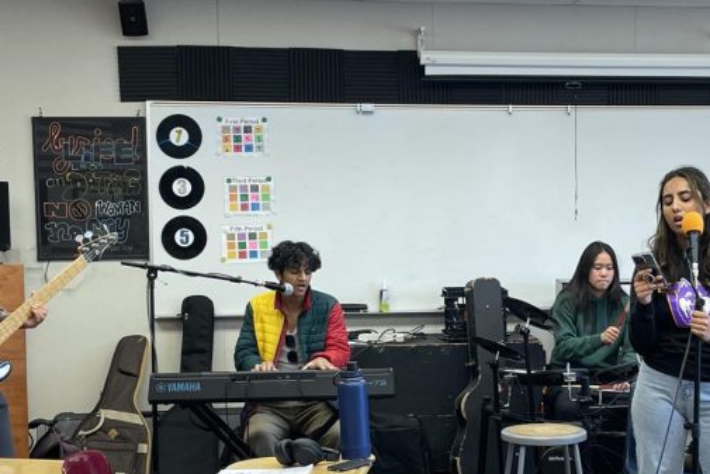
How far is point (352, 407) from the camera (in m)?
2.865
